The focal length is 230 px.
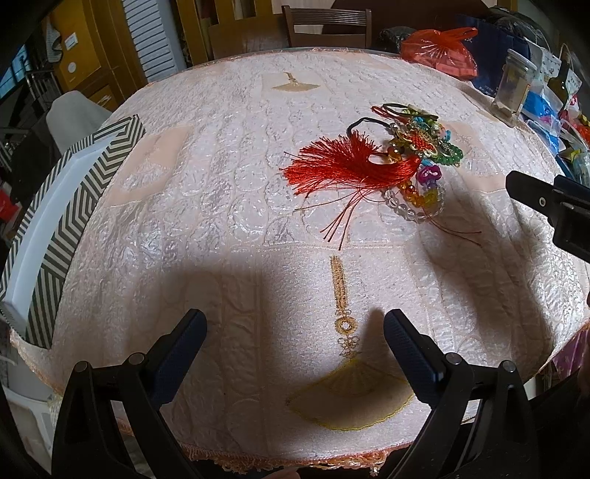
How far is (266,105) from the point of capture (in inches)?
10.03

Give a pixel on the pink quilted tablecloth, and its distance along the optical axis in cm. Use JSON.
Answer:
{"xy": [221, 184], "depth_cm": 18.0}

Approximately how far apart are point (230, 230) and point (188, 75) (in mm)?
560

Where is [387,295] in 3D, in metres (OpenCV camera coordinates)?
(0.056, 0.029, 0.126)

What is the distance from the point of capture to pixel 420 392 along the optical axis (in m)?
0.064

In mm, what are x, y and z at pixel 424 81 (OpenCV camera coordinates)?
(274, -351, 323)

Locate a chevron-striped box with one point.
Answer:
(63, 221)

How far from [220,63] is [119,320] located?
643 millimetres

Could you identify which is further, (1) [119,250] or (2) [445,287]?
(1) [119,250]

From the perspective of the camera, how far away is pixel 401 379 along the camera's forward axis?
101 millimetres

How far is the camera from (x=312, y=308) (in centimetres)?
12.6

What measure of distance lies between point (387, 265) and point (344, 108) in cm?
21.4

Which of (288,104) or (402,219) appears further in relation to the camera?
(288,104)

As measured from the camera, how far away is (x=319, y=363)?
11.0 cm

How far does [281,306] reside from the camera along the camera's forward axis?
12.7 centimetres

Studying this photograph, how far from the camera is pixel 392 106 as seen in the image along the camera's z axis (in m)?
0.246

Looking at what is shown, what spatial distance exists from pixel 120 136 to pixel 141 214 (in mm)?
154

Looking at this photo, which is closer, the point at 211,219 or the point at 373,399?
the point at 373,399

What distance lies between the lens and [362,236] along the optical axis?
14.7 cm

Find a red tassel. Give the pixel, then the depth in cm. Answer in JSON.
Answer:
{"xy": [343, 169], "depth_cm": 17.8}
